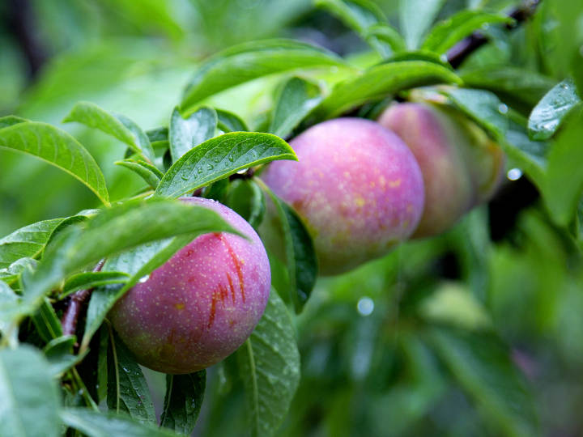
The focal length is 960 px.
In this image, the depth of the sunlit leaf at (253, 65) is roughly 0.384 metres.
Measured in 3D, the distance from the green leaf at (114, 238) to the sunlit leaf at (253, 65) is 0.163 metres.
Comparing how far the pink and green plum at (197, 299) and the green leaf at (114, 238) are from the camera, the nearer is the green leaf.
